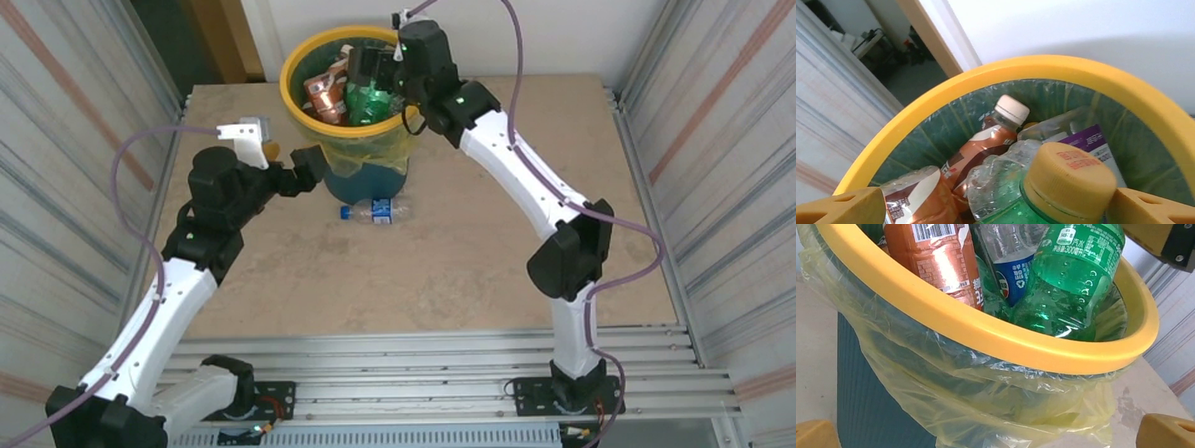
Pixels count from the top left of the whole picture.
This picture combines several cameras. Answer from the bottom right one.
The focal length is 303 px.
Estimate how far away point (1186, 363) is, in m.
0.765
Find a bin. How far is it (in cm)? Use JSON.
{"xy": [969, 322], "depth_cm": 13.6}
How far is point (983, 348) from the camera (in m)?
0.142
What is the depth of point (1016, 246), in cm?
25.7
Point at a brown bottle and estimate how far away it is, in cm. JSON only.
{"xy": [935, 244], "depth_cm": 19.1}
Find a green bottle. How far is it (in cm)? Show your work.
Position in the image: (1070, 268)
Edge pixels: (1039, 244), (1115, 273)
Size in the image = √((1115 − 1039)² + (273 − 244)²) = 81 px
True size ≈ 5.7 cm
Distance = focal length × true size ÷ size in the image = 303 × 5.7 ÷ 81 = 21.3 cm
